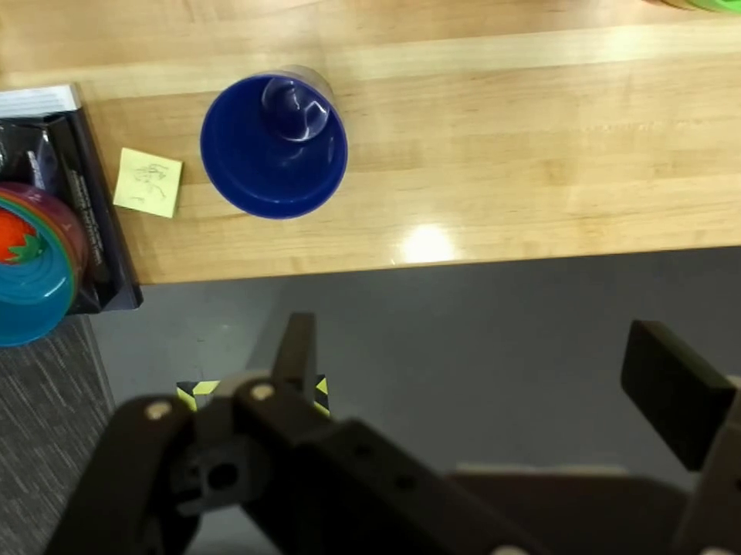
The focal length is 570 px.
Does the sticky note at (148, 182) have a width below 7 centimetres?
Yes

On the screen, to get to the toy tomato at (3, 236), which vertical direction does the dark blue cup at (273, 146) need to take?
Down

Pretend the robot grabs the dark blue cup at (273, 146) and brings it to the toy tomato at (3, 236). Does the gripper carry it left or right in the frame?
Left

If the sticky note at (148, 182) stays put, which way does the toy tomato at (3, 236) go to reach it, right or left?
Right

